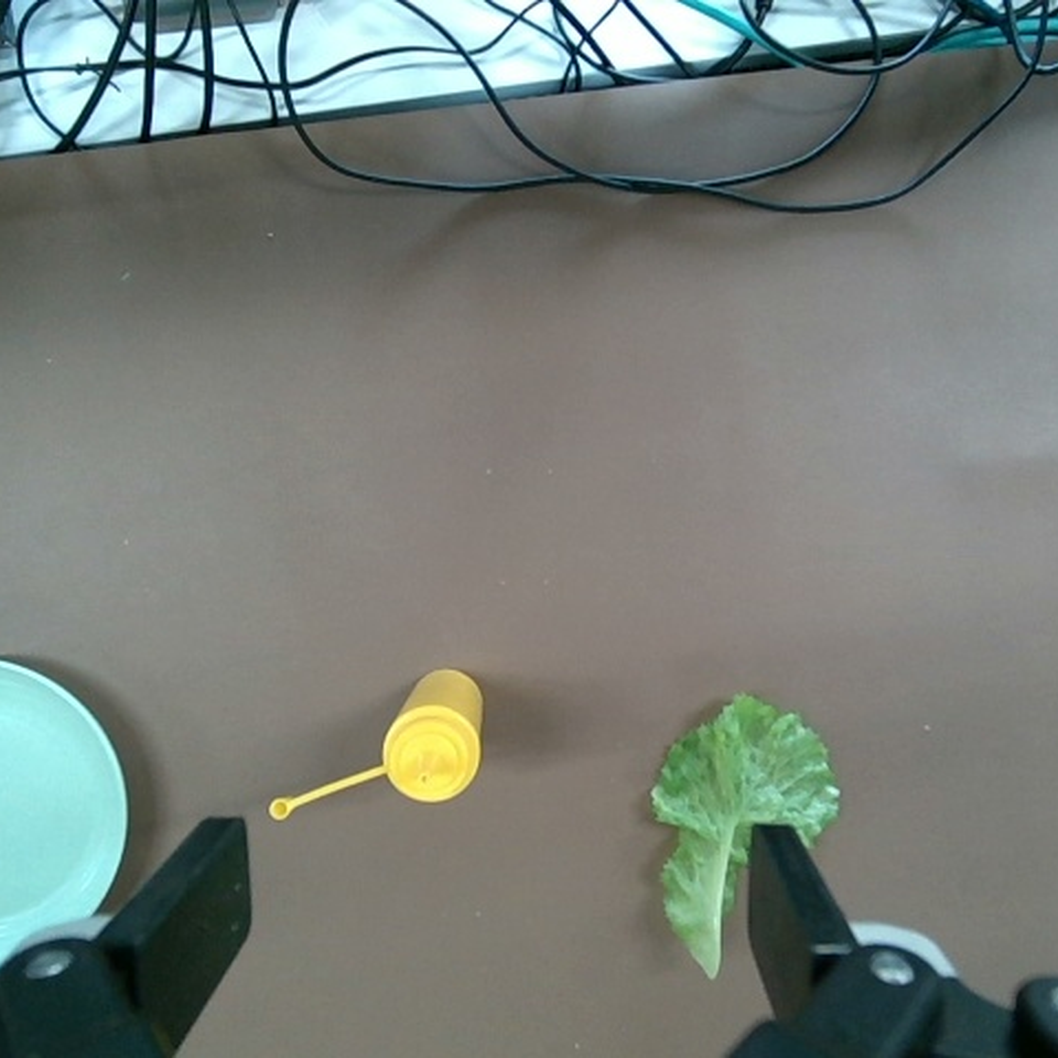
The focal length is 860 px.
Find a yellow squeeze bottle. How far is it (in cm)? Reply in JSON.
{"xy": [433, 739], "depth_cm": 41.2}
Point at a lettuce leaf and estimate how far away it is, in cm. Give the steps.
Pixel: (750, 765)
Endpoints: (666, 896), (801, 719)
Apparent size = sqrt((801 - 666)^2 + (896 - 719)^2) = 223 px
Real size: about 14.5 cm
Distance from the camera = focal length * real size / apparent size = 860 * 14.5 / 223 = 55.9 cm
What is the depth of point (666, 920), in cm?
56.9
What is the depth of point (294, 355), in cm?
56.0
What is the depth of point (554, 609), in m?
0.568
